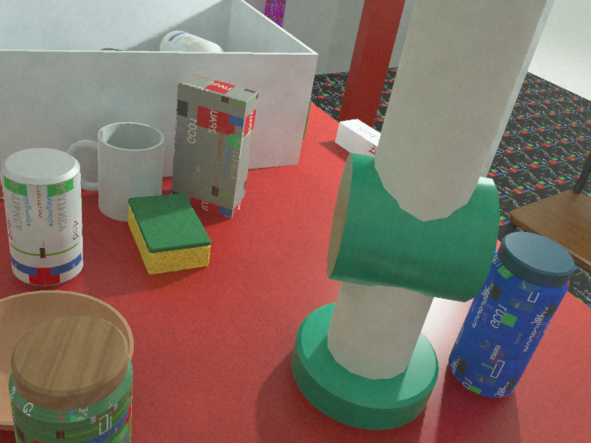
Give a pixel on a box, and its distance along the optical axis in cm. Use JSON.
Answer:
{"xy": [213, 143], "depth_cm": 69.2}

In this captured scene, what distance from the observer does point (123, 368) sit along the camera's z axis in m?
0.332

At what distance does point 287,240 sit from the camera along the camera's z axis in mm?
718

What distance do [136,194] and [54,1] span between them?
406 millimetres

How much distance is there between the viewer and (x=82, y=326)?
1.140ft

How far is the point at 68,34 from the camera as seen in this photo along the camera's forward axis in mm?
923

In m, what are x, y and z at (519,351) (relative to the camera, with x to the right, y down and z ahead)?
(0.197, 0.114, 0.514)

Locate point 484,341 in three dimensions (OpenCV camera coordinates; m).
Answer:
(0.169, 0.107, 0.523)

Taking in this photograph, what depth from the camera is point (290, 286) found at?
64.6 cm

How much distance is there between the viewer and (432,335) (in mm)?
615

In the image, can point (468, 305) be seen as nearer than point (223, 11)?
Yes

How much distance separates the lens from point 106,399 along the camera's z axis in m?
0.328

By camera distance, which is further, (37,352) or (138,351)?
(138,351)

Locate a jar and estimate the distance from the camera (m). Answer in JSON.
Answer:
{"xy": [510, 313], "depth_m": 0.496}

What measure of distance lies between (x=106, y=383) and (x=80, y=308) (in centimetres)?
22.3

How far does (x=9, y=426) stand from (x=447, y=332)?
41.8 cm

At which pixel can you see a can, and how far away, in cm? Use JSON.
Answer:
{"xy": [43, 215], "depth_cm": 53.5}

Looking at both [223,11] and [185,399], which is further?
[223,11]

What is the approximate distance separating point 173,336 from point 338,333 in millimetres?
159

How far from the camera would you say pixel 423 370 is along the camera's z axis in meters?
0.521
